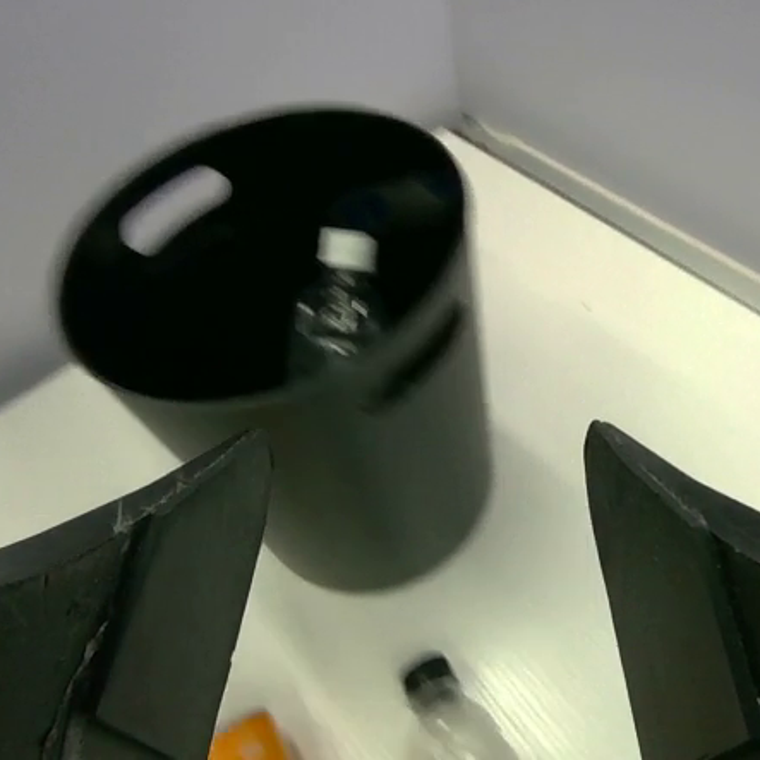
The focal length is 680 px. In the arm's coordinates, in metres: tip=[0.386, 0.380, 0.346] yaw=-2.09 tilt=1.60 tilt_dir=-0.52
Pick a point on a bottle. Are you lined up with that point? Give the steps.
Bottle: at (338, 313)
Going straight down, the gripper lands at: (504, 755)
Offset right in the image ≈ -0.078 m
Offset up in the image ≈ 0.202 m
Image right, in the arm's axes = (cos(yaw), sin(yaw)) = (cos(-2.09), sin(-2.09)) = (-0.496, -0.868)
Image up, in the arm's axes = (-sin(yaw), cos(yaw)) = (0.868, -0.496)
Move = offset right × image right + offset up × image up = -0.078 × (-0.496, -0.868) + 0.202 × (0.868, -0.496) = (0.214, -0.032) m
New position = tip + move = (0.386, 0.380) + (0.214, -0.032) = (0.600, 0.348) m
Length of the move = √(0.214² + (-0.032)²) = 0.216 m
Lined up (within 0.02 m)? 0.216 ≥ 0.02, so no
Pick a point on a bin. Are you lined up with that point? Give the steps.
Bin: at (376, 438)
Going straight down, the gripper lands at: (504, 755)
Offset right in the image ≈ -0.039 m
Offset up in the image ≈ 0.082 m
Image right, in the arm's axes = (cos(yaw), sin(yaw)) = (cos(-2.09), sin(-2.09)) = (-0.496, -0.868)
Image up, in the arm's axes = (-sin(yaw), cos(yaw)) = (0.868, -0.496)
Move = offset right × image right + offset up × image up = -0.039 × (-0.496, -0.868) + 0.082 × (0.868, -0.496) = (0.091, -0.007) m
New position = tip + move = (0.386, 0.380) + (0.091, -0.007) = (0.477, 0.373) m
Length of the move = √(0.091² + (-0.007)²) = 0.091 m
Lined up (within 0.02 m)? 0.091 ≥ 0.02, so no
